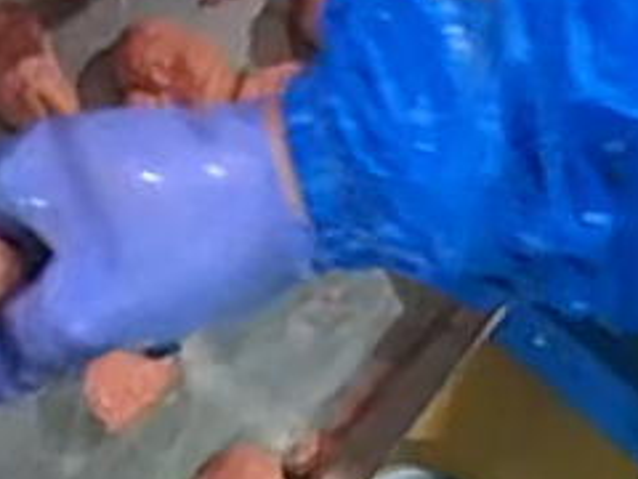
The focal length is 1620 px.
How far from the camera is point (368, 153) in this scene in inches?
16.67

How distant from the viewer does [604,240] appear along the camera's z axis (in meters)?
0.410

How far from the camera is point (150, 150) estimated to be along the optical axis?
44.9cm

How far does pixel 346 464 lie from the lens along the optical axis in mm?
645

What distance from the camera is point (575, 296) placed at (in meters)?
0.440

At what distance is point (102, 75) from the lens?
69.7 cm

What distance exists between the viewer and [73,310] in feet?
1.465

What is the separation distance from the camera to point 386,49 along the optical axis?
1.377 feet

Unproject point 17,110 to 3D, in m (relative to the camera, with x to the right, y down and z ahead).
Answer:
(-0.123, -0.052, 0.650)

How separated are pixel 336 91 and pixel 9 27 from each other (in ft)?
0.852

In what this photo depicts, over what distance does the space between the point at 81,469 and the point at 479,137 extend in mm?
300

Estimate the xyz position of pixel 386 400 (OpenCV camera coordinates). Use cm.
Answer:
(2.7, 6.5, 66.3)

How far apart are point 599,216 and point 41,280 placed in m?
0.156

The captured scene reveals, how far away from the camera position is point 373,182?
428mm

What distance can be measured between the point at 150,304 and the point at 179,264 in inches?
0.54

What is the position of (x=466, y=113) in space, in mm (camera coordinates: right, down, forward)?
(37, -32, 411)

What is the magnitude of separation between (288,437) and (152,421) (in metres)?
0.056
